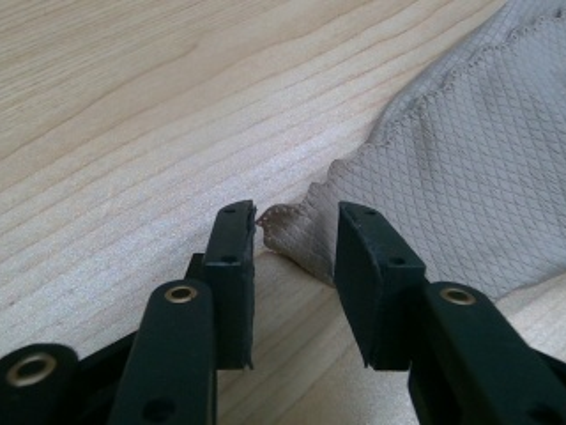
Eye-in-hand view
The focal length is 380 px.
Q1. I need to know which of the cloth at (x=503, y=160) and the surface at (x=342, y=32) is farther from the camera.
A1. The surface at (x=342, y=32)

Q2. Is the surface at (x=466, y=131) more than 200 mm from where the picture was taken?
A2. Nope

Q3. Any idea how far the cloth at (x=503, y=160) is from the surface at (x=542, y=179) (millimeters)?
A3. 11 mm

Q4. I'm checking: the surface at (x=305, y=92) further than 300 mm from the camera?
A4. Nope

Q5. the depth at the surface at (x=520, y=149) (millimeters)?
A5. 116 mm

